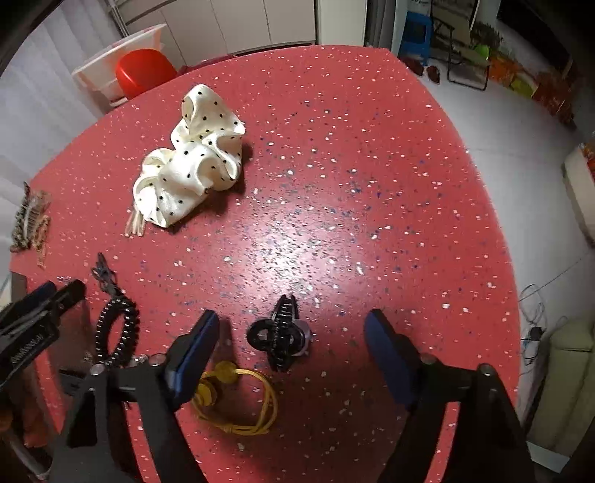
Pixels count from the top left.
- depth to pixel (185, 422): 0.11 meters
- far object pixel (285, 90) vs pixel (396, 282): pixel (285, 90)
- distance between pixel (207, 212) and pixel (238, 360): 0.10 meters
- sensor-to-pixel (207, 212) distance: 0.15 meters
- dist pixel (396, 282) to pixel (285, 90): 0.19 meters
- measured distance pixel (250, 173) to pixel (185, 422): 0.18 meters
- more distant: pixel (250, 173) or pixel (238, 360): pixel (250, 173)
- pixel (461, 236) depth: 0.13 meters
